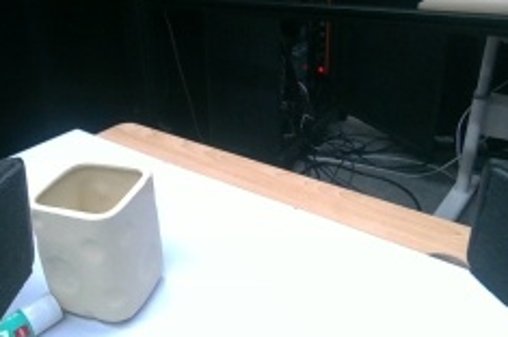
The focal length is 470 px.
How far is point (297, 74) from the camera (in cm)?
204.9
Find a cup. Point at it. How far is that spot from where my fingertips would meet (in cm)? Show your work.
Where the fingertips would meet: pixel (233, 171), depth ≈ 11.2 cm
Cup: pixel (117, 279), depth ≈ 35.7 cm
Forward = object depth - fingertip depth = 35.7 - 11.2 = 24.5 cm
Right of the fingertips ≈ -6.9 cm
Down from the fingertips ≈ 9.7 cm
Distance = √(forward² + right² + down²) = √(24.5² + (-6.9)² + 9.7²) = 27.2 cm
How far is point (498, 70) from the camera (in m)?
1.80
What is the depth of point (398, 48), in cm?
186.0
